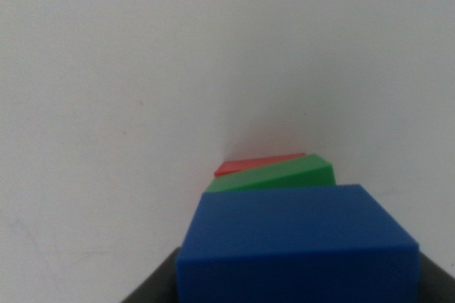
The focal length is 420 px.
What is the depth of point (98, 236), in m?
0.26
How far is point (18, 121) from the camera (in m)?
0.25
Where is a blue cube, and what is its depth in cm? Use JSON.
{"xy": [297, 261], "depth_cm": 10.5}
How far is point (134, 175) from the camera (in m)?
0.26
